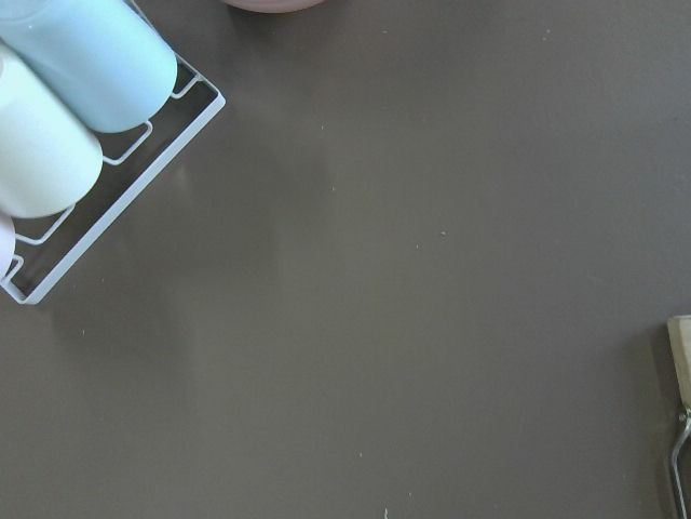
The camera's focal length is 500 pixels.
Guess how far the spot at pixel (436, 94) is from the lens. -> 40 cm
Compute the norm of the vector from the spot at pixel (93, 358) to the spot at pixel (436, 94). -> 35 cm
Find the depth of the spot at pixel (180, 25). -> 44 cm
Next, the distance between the spot at pixel (512, 302) and the spot at pixel (180, 25). -> 36 cm
Check which of the spot at pixel (118, 78) and the spot at pixel (93, 358) is farther from the camera. -> the spot at pixel (93, 358)
In this picture, how far from the camera is the spot at pixel (625, 32)? -> 39 cm
Work out how far the spot at pixel (567, 359) is from the camera's viewpoint. -> 37 cm
How far is the spot at pixel (512, 302) from where the picture was taken? -> 38 cm
